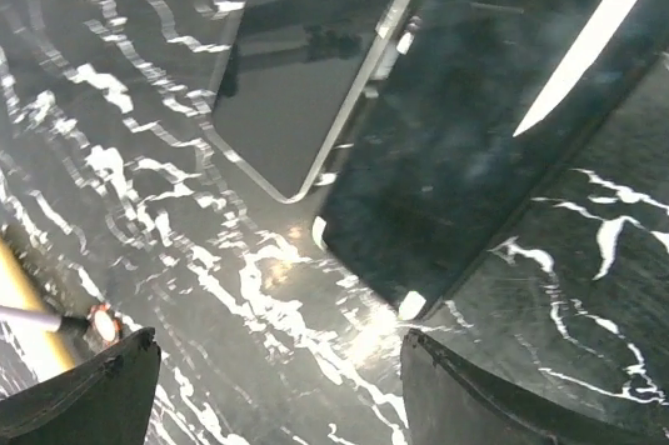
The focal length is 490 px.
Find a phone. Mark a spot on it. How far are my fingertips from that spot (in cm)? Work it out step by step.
Where the fingertips would meet: at (278, 340), depth ≈ 14.9 cm
Phone: at (467, 131), depth ≈ 18.3 cm
Forward = object depth − fingertip depth = 18.3 − 14.9 = 3.4 cm
Right of the fingertips ≈ 7.0 cm
Down from the fingertips ≈ -7.3 cm
Total distance = √(forward² + right² + down²) = √(3.4² + 7.0² + (-7.3)²) = 10.7 cm
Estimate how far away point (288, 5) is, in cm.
20.9
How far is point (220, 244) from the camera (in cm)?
29.3
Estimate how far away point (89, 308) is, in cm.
43.4
